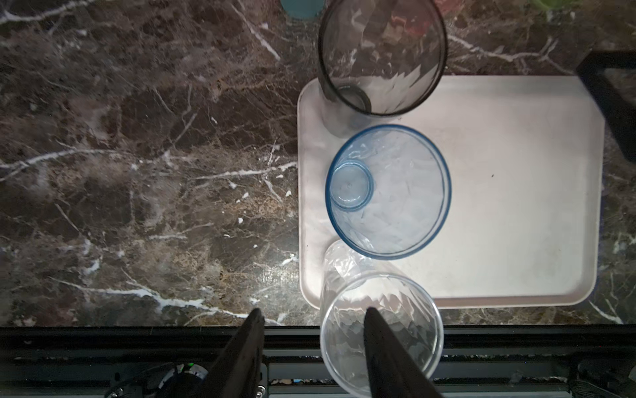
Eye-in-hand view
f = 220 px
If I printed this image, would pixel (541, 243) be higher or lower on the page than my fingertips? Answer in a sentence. Pixel (541, 243) is higher in the image.
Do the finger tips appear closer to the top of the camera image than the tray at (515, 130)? No.
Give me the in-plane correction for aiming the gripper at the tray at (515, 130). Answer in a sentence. That's 10.5 in right and 1.0 in up.
